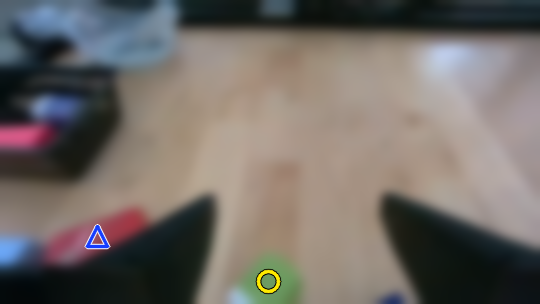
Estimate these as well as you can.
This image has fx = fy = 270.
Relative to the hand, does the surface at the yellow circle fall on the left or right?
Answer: Left.
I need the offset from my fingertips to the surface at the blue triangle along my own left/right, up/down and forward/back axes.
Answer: Left: 12.0 cm, down: 5.1 cm, forward: 4.5 cm.
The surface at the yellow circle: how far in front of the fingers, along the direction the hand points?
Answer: 1.9 cm.
